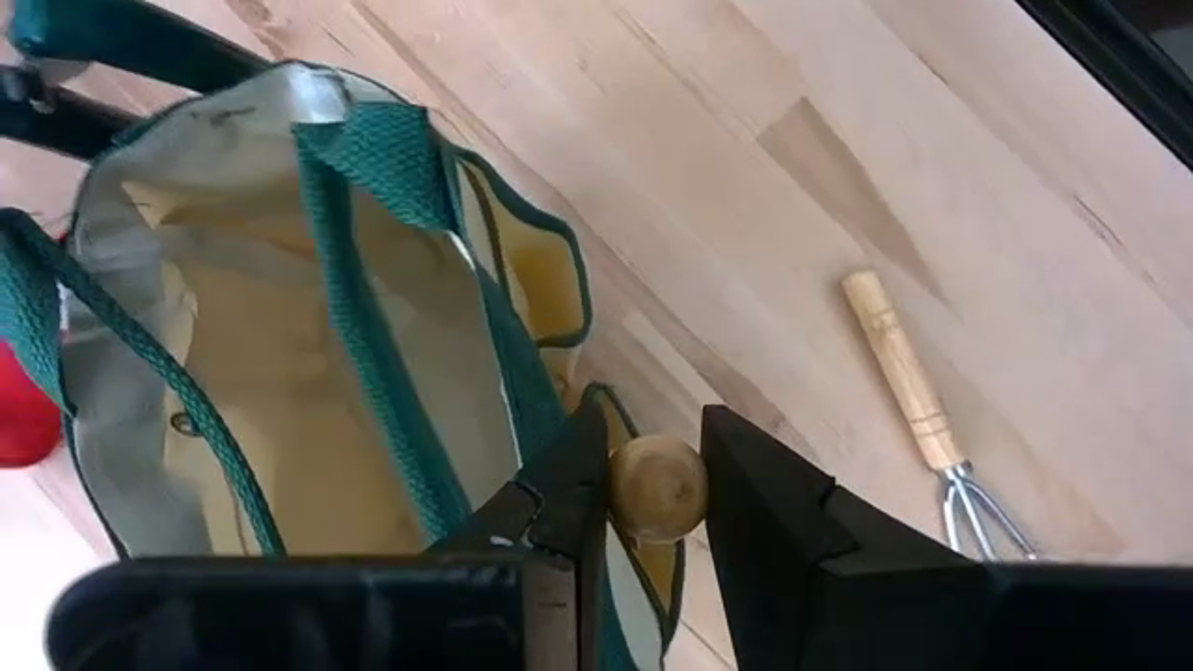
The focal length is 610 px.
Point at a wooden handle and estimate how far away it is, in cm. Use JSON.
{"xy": [918, 397], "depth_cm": 26.1}
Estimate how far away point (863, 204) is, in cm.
27.8
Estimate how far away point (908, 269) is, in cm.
27.7
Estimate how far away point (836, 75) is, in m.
0.281
